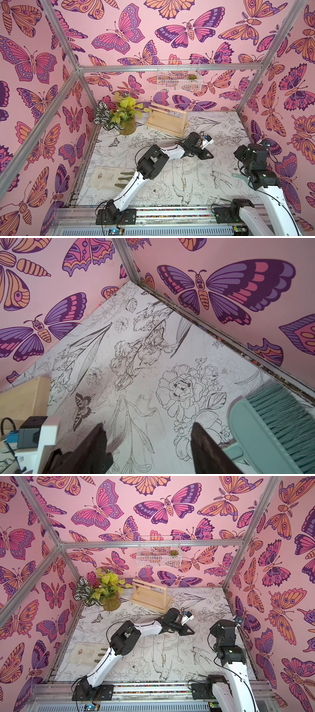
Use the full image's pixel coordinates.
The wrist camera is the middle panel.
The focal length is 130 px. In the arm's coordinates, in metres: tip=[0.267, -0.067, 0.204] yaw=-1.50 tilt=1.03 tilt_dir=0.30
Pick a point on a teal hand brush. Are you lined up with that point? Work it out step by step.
Teal hand brush: at (269, 434)
Going straight down, the gripper lands at: (183, 436)
Error right in the picture: about 0.133 m
Error up in the picture: about 0.004 m
Picture right, in the arm's axes = (cos(yaw), sin(yaw)) = (cos(-1.50), sin(-1.50)) = (0.071, -0.997)
Picture up, in the arm's axes = (-sin(yaw), cos(yaw)) = (0.997, 0.071)
Move = error right * picture right + error up * picture up = 0.133 * (0.071, -0.997) + 0.004 * (0.997, 0.071) = (0.013, -0.132) m
Goal = tip + move = (0.267, -0.067) + (0.013, -0.132) = (0.280, -0.199) m
Distance to move = sqrt(0.013^2 + (-0.132)^2) = 0.133 m
Lined up (within 0.02 m)? 0.133 >= 0.02, so no
